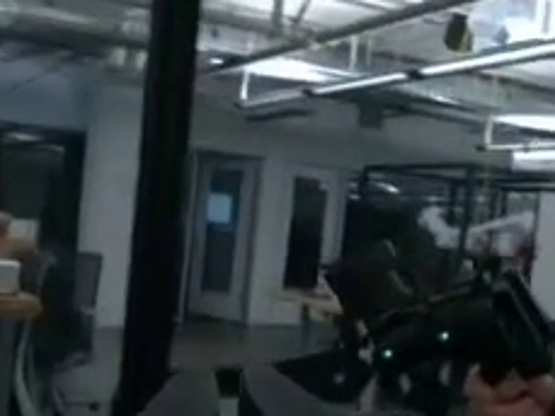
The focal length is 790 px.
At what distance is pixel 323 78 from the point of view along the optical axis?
558.5 centimetres

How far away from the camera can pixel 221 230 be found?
5334 mm

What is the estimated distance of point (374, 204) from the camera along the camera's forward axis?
561.9 centimetres

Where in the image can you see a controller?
(507,327)

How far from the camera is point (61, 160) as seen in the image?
5119 mm

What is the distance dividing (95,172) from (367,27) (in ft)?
6.58

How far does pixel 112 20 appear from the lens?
5.30 meters

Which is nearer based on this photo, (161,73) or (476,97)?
(161,73)

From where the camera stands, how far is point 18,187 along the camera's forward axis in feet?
16.40

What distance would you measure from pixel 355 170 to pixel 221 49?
1.25m

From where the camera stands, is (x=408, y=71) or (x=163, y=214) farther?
(x=408, y=71)

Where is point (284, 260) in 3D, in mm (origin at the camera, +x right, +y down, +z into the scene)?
(34, 364, 5466)

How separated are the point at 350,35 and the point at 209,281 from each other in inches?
73.32

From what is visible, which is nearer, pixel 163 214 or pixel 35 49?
pixel 163 214

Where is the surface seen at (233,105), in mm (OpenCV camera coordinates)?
(-313, -692, 5410)

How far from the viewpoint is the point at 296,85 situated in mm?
5539

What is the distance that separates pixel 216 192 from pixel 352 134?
105.4 cm

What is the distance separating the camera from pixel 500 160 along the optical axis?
5848mm
